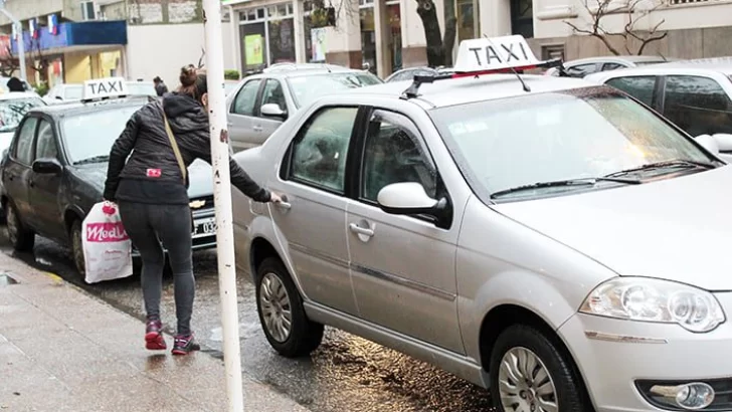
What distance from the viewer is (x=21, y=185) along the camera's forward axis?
11.1 meters

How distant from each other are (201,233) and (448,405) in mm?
4073

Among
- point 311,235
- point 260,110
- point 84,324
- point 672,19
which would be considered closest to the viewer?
point 311,235

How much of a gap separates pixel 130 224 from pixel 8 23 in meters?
61.5

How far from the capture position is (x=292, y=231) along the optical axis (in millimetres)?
6371

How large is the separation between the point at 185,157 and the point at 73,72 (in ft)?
166

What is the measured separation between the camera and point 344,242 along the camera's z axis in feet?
19.2

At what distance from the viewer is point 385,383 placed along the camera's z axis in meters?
6.36

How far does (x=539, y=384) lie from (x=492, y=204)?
2.85ft

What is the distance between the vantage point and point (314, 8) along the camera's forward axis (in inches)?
1423

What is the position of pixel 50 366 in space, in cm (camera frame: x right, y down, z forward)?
(-196, 100, 655)

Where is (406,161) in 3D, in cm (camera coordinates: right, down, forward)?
(22, -24, 558)

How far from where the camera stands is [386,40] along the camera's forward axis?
109 feet

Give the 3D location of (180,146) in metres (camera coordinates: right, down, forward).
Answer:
(-1.16, -0.37, 6.60)

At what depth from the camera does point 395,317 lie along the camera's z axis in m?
5.54

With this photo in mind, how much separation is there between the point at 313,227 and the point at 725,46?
17.2 meters

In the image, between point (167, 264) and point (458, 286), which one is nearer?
point (458, 286)

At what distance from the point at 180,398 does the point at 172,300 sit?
122 inches

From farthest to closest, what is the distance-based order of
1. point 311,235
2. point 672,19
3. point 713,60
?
point 672,19 > point 713,60 > point 311,235

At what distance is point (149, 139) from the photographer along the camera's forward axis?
6570mm

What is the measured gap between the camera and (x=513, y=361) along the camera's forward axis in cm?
474

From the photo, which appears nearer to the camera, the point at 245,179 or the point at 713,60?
the point at 245,179

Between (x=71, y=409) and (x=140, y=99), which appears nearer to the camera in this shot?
(x=71, y=409)
